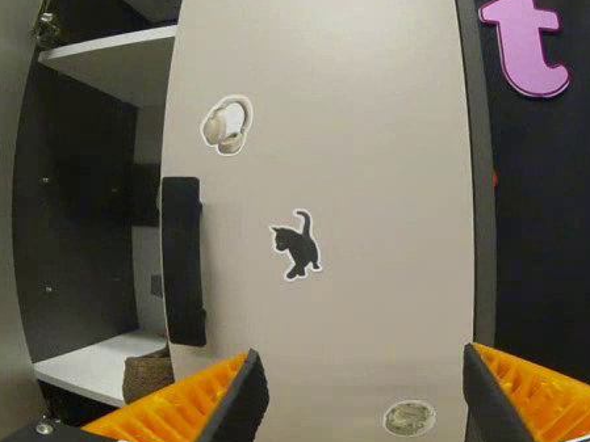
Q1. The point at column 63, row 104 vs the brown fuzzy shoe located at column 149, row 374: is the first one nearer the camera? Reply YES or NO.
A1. NO

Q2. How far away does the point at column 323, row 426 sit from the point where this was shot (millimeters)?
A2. 324 millimeters

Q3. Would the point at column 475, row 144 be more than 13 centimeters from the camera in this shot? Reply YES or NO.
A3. YES

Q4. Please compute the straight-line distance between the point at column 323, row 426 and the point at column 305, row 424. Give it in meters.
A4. 0.016 meters

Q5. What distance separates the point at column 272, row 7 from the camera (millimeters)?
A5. 330 millimeters

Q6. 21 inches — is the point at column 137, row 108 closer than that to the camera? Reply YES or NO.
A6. NO

